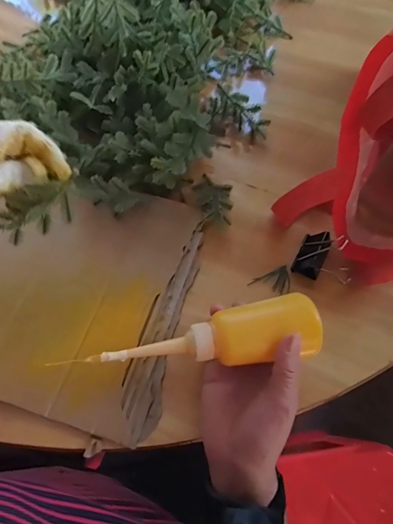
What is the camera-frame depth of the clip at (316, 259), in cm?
36.6
